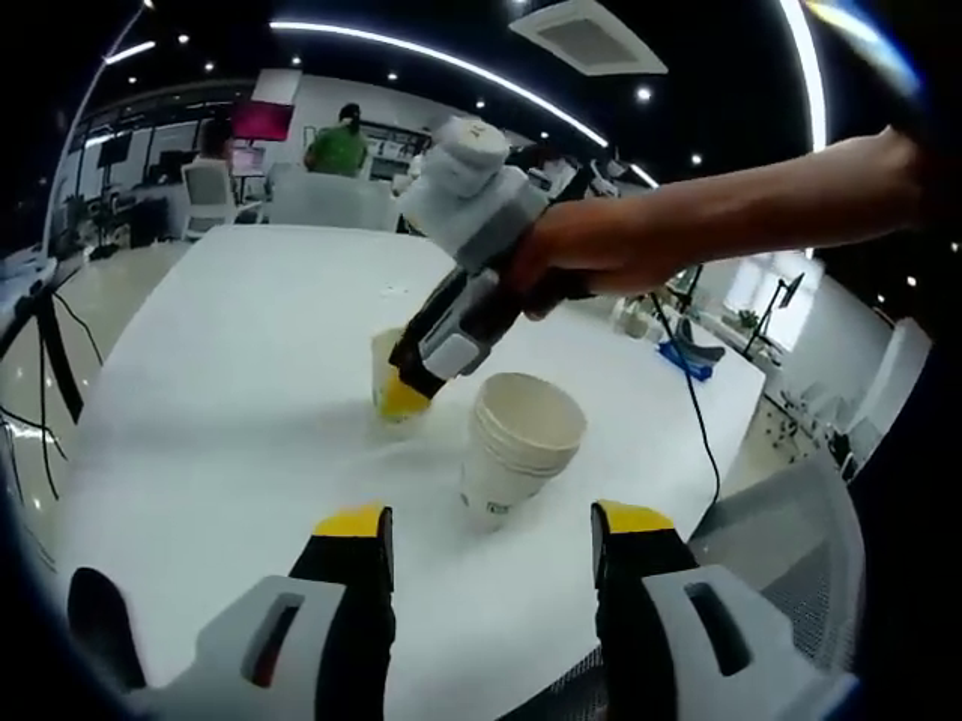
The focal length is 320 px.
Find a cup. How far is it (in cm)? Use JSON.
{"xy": [526, 427], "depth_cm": 23.0}
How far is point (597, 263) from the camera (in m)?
0.17
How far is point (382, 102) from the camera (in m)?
3.44
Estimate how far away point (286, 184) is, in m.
0.78
